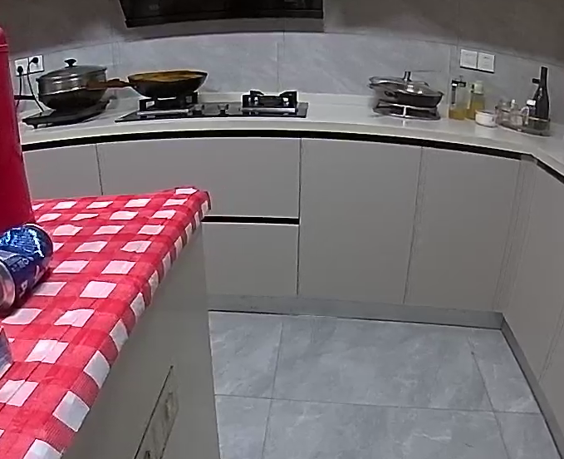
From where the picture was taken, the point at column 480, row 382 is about 1.706 meters away.
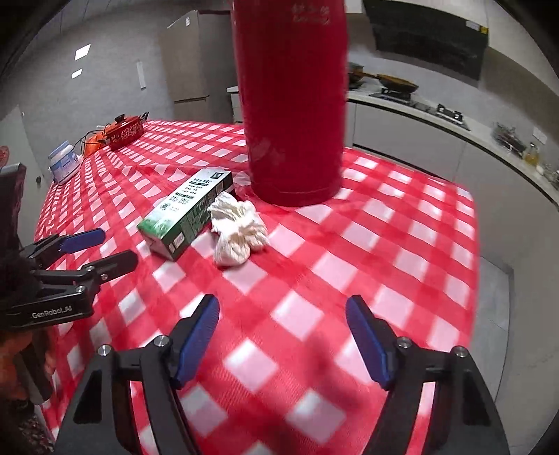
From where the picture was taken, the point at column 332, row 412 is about 0.112 meters away.
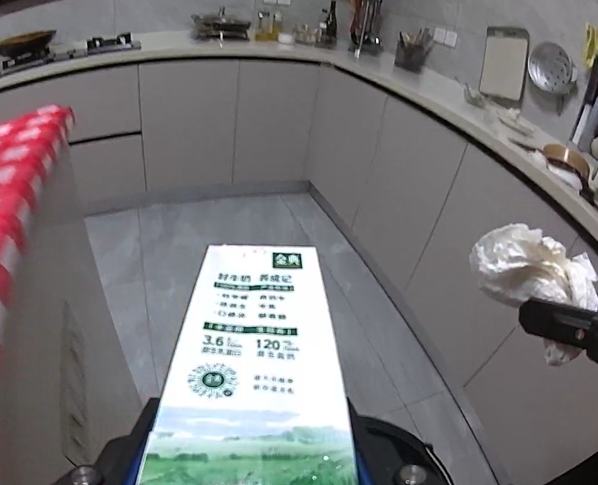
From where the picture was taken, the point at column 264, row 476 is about 0.070 meters away.
